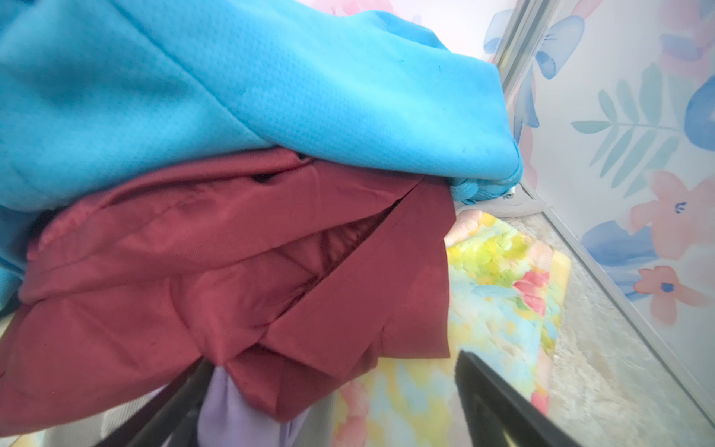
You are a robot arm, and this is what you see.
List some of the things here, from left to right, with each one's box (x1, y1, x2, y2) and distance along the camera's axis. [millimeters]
maroon cloth: [0, 148, 454, 435]; 98 mm
blue towel: [0, 0, 522, 213]; 58 mm
colorful floral cloth: [333, 211, 571, 447]; 184 mm

